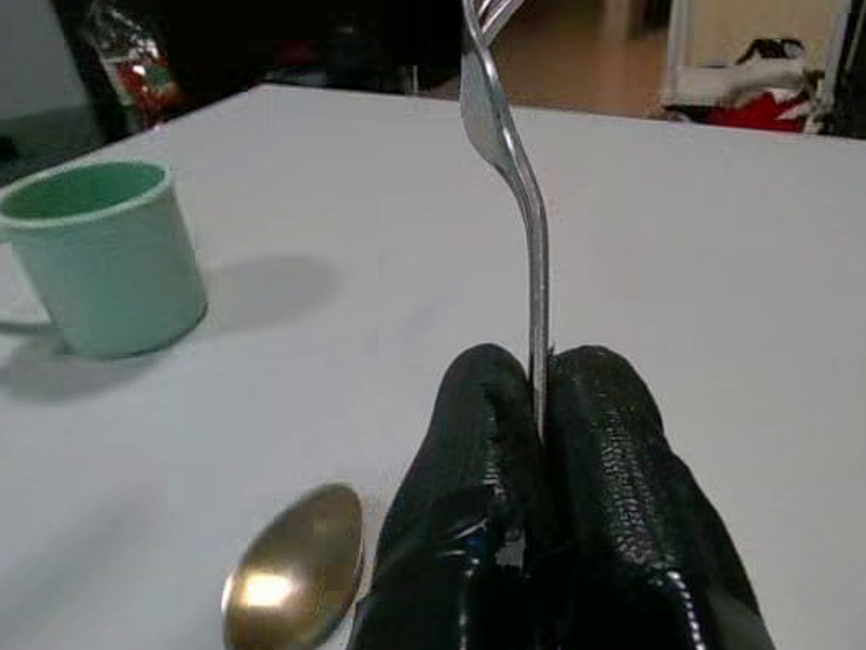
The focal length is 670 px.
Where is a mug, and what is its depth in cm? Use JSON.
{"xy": [95, 233], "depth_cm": 30.8}
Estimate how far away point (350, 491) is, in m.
0.252
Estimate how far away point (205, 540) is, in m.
0.246
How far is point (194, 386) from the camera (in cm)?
32.7
